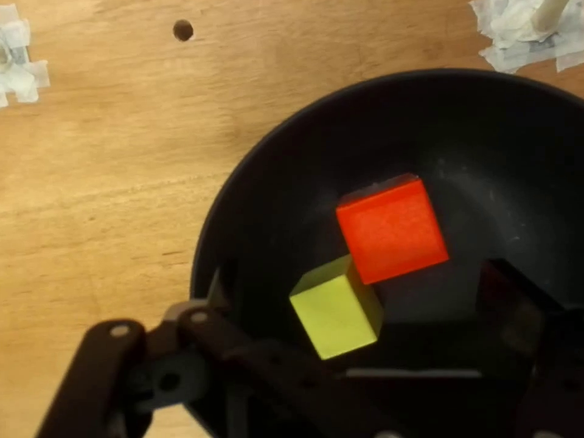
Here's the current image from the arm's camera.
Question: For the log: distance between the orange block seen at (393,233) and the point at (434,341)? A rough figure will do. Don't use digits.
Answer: three inches

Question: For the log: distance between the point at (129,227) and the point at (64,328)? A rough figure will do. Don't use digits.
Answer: three inches

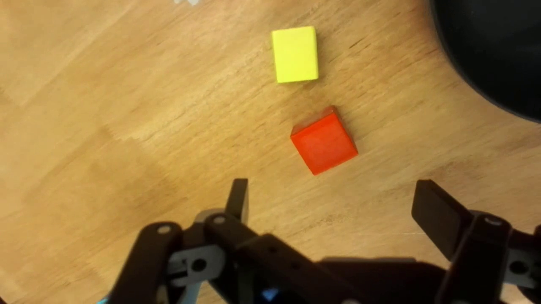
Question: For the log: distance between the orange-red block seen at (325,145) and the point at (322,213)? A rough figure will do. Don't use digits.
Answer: three inches

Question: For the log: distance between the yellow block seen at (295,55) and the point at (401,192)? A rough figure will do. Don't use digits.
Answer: six inches

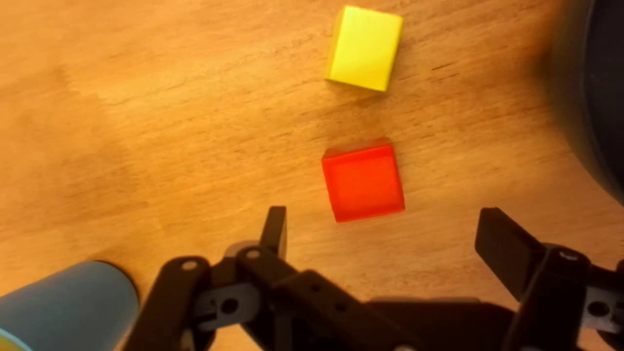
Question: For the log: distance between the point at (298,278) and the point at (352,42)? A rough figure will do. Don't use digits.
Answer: five inches

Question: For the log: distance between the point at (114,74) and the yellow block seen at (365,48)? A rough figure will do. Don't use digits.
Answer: six inches

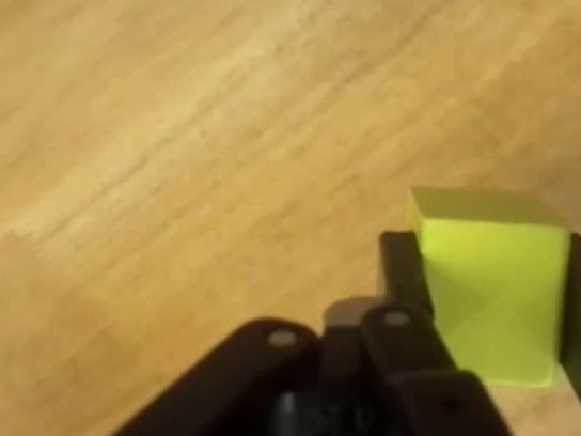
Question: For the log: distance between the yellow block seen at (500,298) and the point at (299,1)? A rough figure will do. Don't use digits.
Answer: four inches

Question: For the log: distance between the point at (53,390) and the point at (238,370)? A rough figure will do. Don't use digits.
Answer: eight inches

